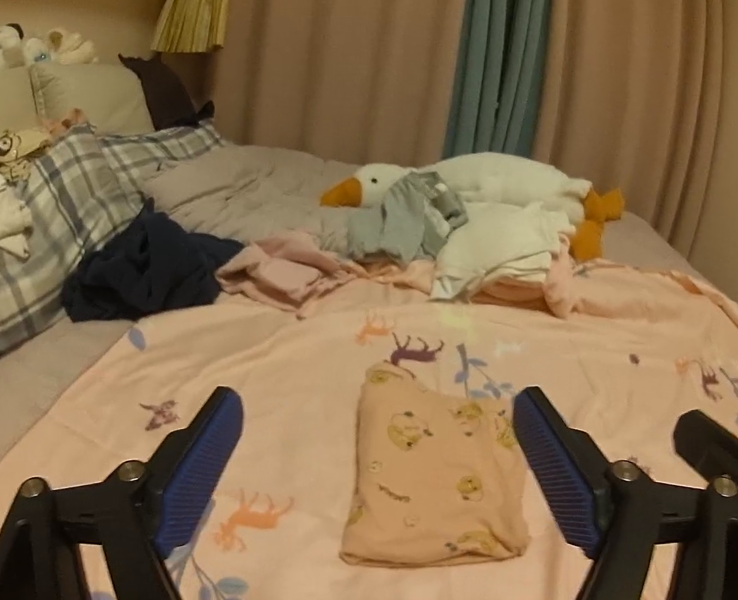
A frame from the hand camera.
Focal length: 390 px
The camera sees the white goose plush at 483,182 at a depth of 0.968 meters.
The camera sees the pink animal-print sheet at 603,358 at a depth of 0.582 meters.
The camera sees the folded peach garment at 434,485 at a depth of 0.331 meters.
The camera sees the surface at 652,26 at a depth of 0.971 meters.
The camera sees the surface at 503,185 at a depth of 0.954 meters.
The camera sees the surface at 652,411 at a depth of 0.460 meters.
